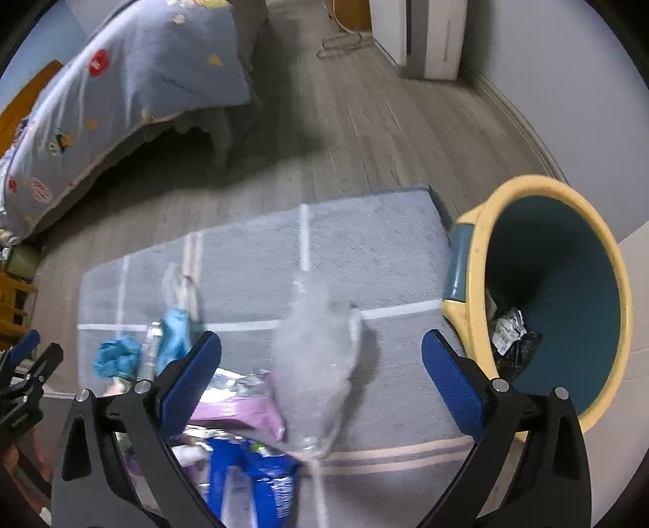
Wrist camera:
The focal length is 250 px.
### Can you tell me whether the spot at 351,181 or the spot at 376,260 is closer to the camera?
the spot at 376,260

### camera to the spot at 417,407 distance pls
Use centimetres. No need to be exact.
16 cm

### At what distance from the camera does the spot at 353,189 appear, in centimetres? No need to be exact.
51 cm

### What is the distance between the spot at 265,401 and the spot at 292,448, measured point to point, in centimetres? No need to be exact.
5 cm

